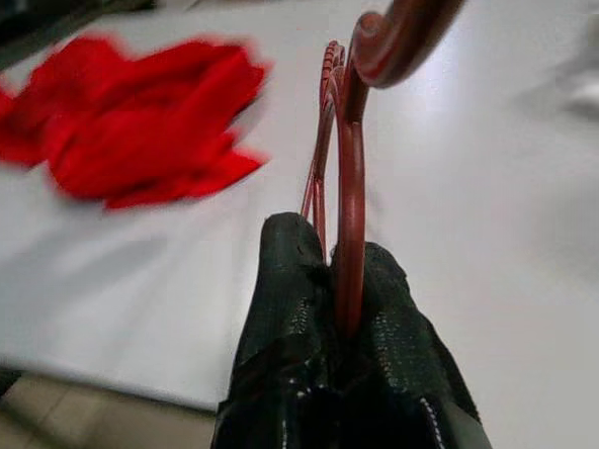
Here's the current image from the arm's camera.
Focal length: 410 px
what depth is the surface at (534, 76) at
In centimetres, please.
About 33.5cm.
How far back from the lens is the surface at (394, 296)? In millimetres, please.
It's 68mm away.
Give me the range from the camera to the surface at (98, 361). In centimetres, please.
Depth: 20.8cm.
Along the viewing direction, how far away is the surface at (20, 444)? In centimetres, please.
About 87.8cm from the camera.
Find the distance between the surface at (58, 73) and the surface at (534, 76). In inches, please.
About 17.2in apart.
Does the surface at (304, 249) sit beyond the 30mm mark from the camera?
yes
